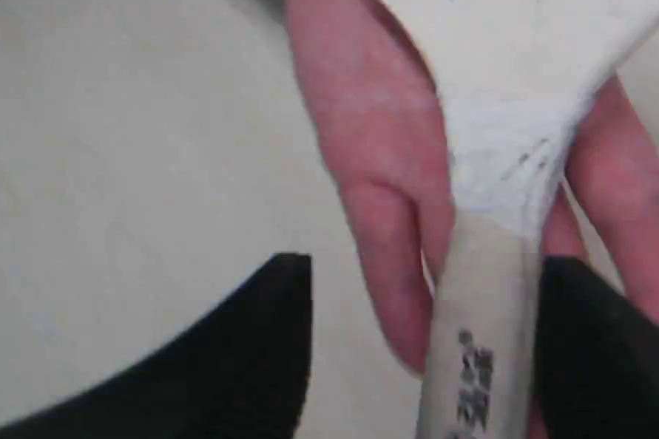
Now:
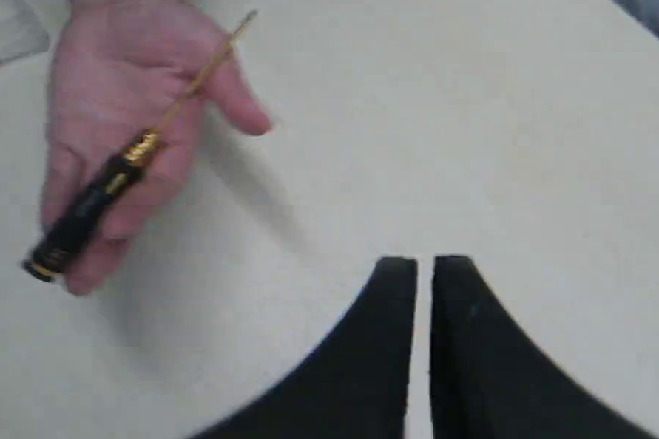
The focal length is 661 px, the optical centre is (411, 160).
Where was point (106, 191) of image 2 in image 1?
moved
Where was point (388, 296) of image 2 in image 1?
on the gripper
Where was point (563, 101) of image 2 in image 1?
out of view
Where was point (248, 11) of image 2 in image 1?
out of view
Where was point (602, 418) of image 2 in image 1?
on the gripper
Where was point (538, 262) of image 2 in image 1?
out of view
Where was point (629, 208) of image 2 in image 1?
out of view
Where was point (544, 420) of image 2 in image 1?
on the gripper
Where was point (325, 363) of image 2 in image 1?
on the gripper
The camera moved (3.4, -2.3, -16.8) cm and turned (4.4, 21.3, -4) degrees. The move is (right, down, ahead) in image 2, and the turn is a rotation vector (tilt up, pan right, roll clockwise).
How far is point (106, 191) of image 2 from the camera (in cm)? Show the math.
Match in image 1: it moved, so can't triangulate
Depth: about 28.1 cm
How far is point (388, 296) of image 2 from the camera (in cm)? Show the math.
Match in image 1: it moves with the camera, so can't triangulate
Depth: about 9.7 cm
